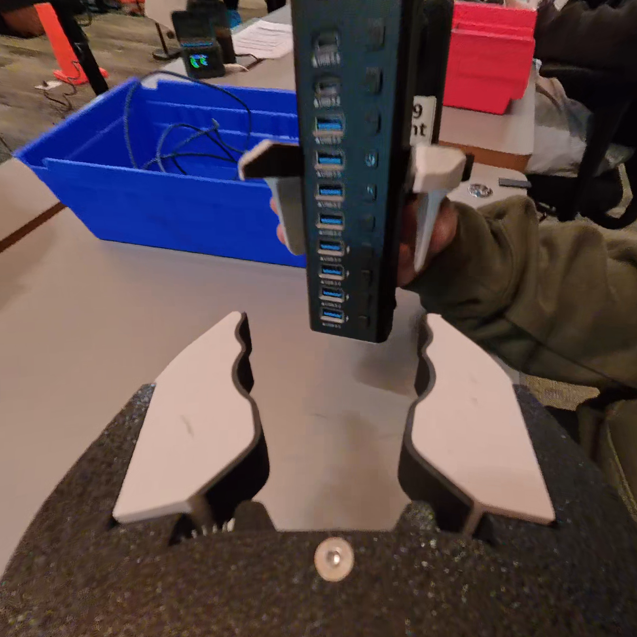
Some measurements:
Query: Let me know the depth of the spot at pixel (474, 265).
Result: 9.2 inches
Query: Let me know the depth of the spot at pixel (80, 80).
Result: 107.8 inches
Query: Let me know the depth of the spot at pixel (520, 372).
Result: 10.5 inches
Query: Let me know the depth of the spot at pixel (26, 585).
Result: 1.9 inches
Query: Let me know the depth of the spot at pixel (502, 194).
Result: 17.7 inches
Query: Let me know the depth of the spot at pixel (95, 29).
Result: 144.3 inches
